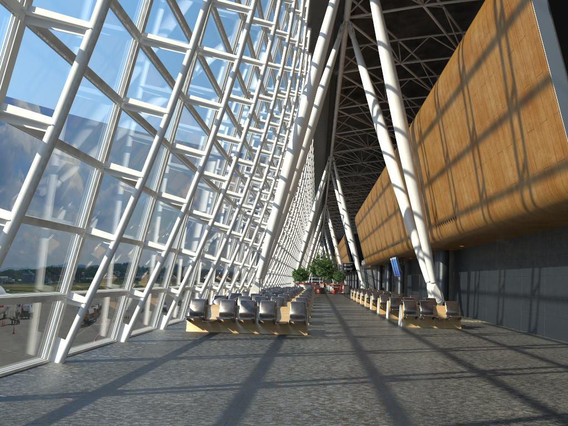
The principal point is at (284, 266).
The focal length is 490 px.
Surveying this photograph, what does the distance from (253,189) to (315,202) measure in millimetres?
30916

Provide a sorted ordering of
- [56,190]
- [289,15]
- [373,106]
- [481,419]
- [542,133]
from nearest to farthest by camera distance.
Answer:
[481,419] → [56,190] → [542,133] → [289,15] → [373,106]

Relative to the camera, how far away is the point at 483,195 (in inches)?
538

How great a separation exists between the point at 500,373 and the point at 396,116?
13.5 m

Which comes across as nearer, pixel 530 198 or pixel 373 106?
pixel 530 198

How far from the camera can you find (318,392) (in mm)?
6346

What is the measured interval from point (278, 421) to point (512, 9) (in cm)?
953

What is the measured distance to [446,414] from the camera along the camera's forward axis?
5451 mm

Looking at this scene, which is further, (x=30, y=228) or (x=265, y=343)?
(x=265, y=343)

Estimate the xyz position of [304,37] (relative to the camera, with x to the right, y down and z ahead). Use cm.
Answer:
(89, -1007, 2154)

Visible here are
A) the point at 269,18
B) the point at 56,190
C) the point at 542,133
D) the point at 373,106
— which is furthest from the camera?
the point at 373,106

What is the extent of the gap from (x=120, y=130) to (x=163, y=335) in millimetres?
5374

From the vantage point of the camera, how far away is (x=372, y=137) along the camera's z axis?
5403 centimetres

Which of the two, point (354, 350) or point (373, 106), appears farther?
point (373, 106)

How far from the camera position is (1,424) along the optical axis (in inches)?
184

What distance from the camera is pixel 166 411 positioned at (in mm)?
5288

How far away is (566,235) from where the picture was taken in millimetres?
12948

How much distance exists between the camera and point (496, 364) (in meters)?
8.94

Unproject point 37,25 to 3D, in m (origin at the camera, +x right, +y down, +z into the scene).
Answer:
(-2.71, -2.65, 5.38)

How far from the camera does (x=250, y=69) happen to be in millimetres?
16091

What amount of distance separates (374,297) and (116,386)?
19742 mm

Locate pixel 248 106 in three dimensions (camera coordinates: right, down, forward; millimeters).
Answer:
(-1255, -5586, 17147)

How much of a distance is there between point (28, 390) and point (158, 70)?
244 inches
